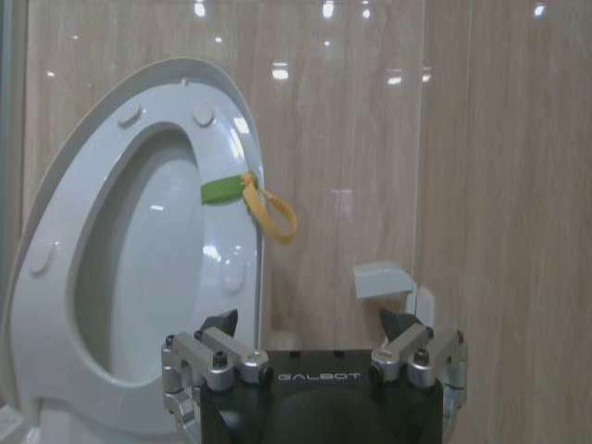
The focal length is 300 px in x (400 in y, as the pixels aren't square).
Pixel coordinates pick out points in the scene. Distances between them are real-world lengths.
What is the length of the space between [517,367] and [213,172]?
431 mm

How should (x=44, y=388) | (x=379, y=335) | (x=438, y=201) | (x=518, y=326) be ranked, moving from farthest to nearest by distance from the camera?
(x=379, y=335)
(x=438, y=201)
(x=44, y=388)
(x=518, y=326)

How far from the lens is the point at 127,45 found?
82.7 cm

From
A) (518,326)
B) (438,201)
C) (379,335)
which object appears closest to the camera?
(518,326)

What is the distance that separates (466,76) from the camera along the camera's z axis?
505 millimetres

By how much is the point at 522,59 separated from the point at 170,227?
0.523m

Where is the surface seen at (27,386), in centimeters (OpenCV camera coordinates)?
(-39.8, 18.0, 44.1)

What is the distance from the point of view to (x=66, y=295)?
0.432 m

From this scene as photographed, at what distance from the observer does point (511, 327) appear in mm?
342

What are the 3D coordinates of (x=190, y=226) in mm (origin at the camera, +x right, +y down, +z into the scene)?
(-175, 2, 489)

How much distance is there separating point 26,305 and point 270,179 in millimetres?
508

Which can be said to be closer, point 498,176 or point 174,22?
point 498,176

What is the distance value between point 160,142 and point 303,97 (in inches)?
15.28

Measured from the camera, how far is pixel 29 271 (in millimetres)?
443

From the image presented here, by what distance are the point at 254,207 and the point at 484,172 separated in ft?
1.078

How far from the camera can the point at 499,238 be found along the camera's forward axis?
0.378 meters

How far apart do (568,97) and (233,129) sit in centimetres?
40.9

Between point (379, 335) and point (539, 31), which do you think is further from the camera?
point (379, 335)

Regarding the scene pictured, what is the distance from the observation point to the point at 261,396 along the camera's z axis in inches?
4.40

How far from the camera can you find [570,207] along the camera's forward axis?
272 mm

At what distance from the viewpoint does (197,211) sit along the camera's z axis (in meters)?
0.490

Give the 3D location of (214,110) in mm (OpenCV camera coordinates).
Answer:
(-137, -140, 493)
